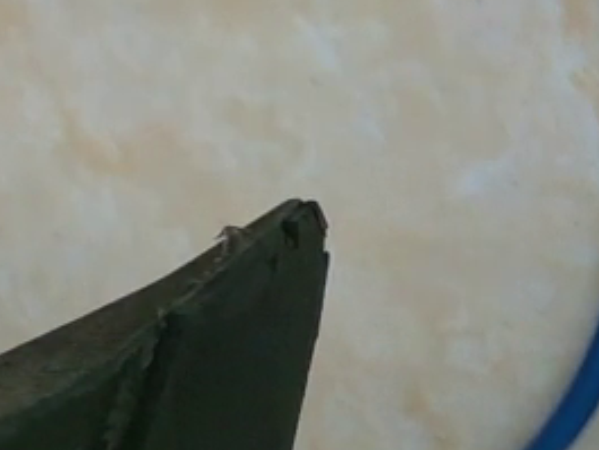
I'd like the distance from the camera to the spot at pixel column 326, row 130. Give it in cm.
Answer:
34.8
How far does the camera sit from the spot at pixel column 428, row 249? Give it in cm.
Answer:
33.9
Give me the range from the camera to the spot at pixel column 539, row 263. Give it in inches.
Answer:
12.4
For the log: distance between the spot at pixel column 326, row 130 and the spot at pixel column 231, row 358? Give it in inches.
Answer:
9.3
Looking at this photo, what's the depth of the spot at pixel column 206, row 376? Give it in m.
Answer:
0.111
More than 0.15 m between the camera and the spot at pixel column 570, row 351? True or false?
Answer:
true
